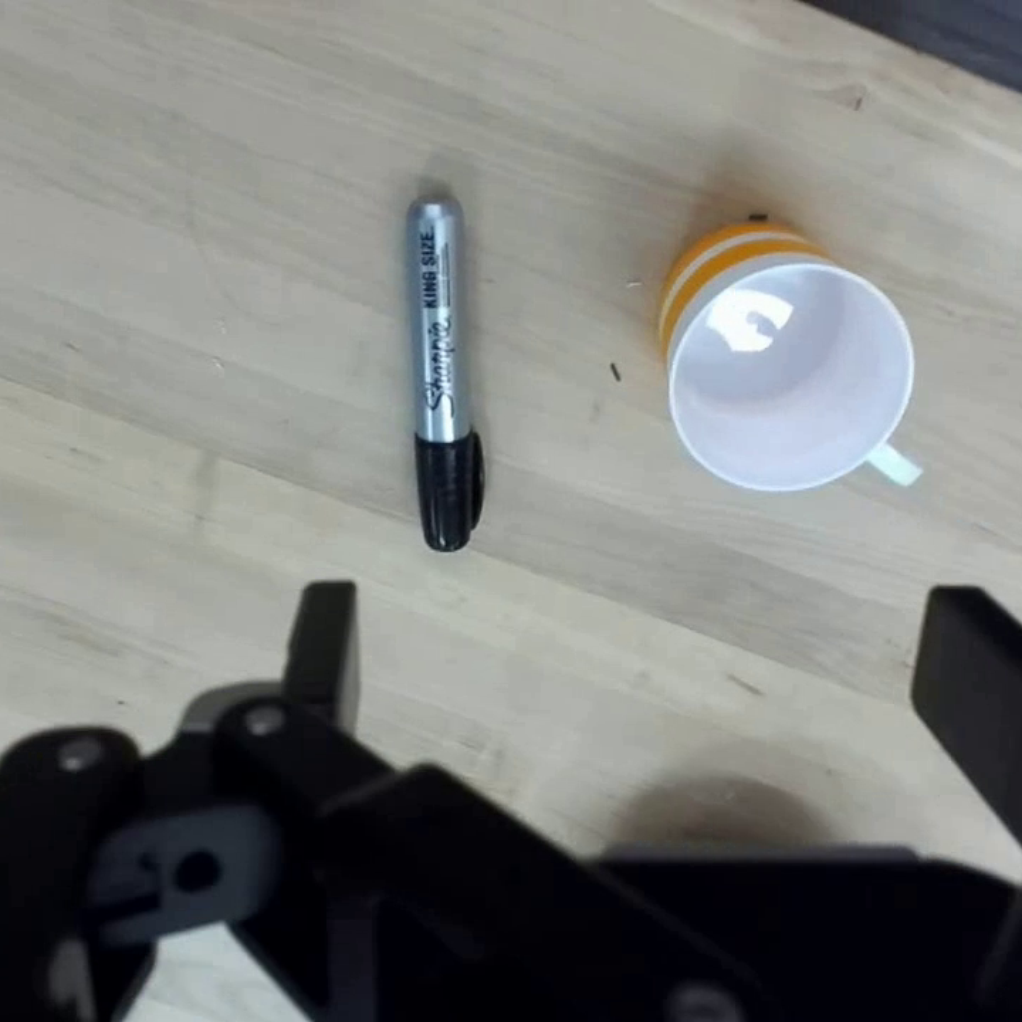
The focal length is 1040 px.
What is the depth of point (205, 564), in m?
0.46
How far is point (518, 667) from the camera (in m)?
0.47
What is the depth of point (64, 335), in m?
0.42
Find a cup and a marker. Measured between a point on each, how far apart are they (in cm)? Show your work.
Cup: pixel (784, 331), depth ≈ 38.5 cm
Marker: pixel (449, 452), depth ≈ 40.6 cm
Gap across the image ≈ 13.1 cm
Depth gap = 40.6 − 38.5 = 2.1 cm
Straight-line distance = √(gap across the image² + depth gap²) = √(13.1² + 2.1²) = 13.3 cm
